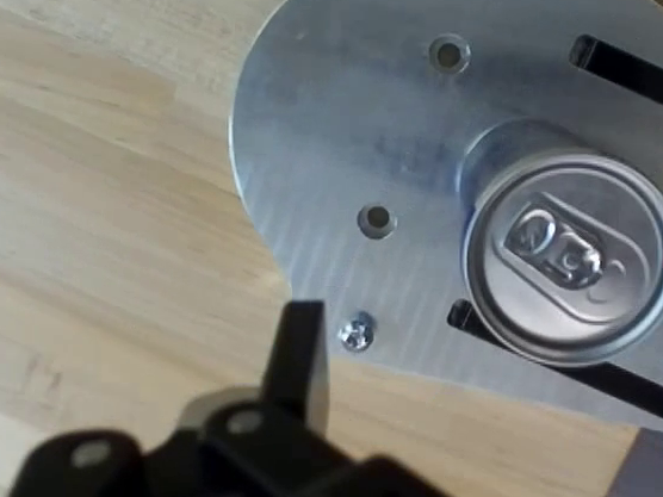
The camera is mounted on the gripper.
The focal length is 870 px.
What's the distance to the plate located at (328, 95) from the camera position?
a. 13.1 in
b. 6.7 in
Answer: a. 13.1 in
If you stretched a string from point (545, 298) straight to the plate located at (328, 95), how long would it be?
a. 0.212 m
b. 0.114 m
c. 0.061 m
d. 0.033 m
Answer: b. 0.114 m
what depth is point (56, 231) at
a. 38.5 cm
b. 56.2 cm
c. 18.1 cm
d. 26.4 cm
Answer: a. 38.5 cm
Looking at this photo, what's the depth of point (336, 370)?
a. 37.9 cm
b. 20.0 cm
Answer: a. 37.9 cm
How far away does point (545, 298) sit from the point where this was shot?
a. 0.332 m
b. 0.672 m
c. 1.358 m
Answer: a. 0.332 m
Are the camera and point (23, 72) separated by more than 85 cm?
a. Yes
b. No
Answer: b. No
